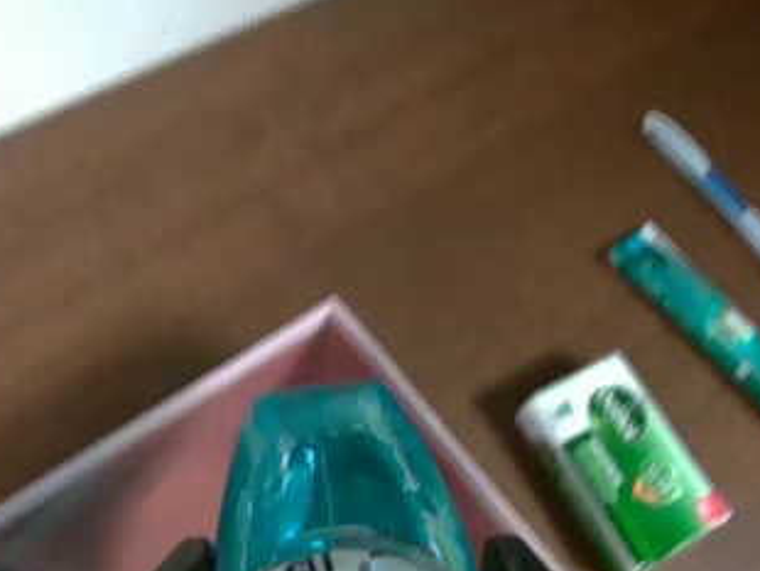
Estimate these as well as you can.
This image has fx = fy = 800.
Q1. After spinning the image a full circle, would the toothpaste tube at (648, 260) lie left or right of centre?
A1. right

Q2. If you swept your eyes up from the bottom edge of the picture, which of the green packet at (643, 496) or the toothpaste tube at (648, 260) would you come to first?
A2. the green packet

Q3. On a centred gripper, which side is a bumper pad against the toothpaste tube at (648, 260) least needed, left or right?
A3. left

